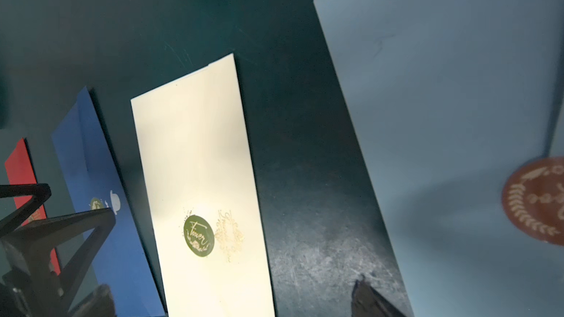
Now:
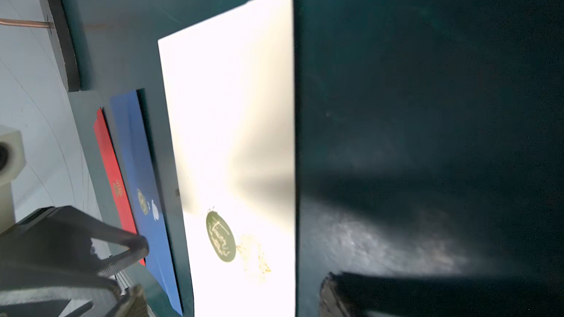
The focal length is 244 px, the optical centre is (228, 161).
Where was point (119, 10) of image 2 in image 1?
[63, 52]
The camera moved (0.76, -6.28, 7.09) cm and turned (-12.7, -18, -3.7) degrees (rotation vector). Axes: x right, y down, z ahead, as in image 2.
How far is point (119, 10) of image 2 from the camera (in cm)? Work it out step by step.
Same point in image 1: (63, 52)
Lens distortion: small, but non-square pixels can throw off triangulation
Depth by eye ≈ 20.8 cm
